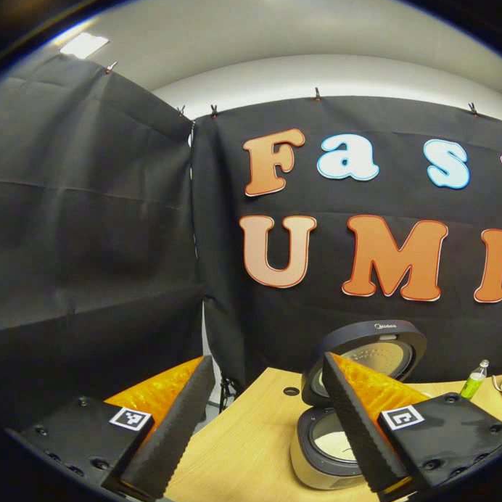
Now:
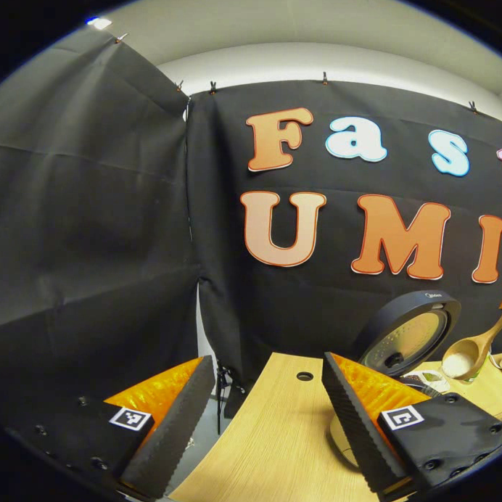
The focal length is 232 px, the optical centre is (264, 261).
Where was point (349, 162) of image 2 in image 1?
[340, 183]
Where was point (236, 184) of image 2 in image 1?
[236, 208]
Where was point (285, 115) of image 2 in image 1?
[278, 138]
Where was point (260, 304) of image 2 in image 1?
[259, 321]
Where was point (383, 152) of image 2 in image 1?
[375, 170]
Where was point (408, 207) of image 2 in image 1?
[400, 226]
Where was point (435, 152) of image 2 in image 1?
[431, 165]
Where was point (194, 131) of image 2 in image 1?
[198, 157]
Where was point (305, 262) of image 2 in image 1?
[298, 284]
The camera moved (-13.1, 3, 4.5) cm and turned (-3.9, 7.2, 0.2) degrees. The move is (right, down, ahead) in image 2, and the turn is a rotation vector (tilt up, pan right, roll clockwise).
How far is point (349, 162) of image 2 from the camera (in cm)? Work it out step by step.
Same point in image 1: (340, 183)
Lens distortion: too large to triangulate
Estimated depth ≈ 74.9 cm
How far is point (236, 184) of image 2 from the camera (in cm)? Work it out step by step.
Same point in image 1: (236, 208)
Lens distortion: too large to triangulate
Estimated depth ≈ 90.9 cm
